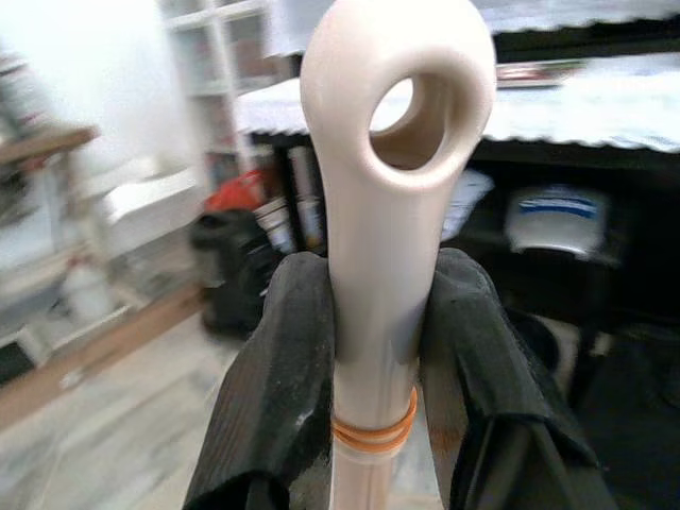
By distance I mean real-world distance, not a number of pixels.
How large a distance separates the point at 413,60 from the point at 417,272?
35mm

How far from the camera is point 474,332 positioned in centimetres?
7.1

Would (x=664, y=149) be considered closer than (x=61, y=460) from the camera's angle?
Yes

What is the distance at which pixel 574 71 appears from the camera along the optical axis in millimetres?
843

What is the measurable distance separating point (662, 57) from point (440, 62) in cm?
104.2

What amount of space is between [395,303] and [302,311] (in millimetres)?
18

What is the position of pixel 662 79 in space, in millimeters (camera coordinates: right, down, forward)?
(526, -287, 709)

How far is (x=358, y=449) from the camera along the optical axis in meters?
0.109

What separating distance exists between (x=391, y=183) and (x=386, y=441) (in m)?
0.071

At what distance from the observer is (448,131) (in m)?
0.068

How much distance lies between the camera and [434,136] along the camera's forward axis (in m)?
0.067

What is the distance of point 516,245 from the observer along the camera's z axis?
86.3 cm

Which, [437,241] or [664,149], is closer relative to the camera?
[437,241]

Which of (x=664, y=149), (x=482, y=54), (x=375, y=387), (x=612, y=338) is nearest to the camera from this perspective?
(x=482, y=54)

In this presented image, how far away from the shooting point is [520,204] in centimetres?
93.7

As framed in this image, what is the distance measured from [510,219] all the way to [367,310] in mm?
925

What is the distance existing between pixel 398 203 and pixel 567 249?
0.852 meters

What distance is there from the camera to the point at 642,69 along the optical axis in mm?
786

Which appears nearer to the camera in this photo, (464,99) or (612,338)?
(464,99)

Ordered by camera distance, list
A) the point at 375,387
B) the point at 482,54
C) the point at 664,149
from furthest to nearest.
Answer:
the point at 664,149 > the point at 375,387 > the point at 482,54

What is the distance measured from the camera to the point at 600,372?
85.8 cm

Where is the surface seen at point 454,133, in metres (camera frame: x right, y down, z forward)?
(0.017, -0.019, 0.067)

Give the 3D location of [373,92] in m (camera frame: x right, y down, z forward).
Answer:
(0.005, -0.024, 0.065)
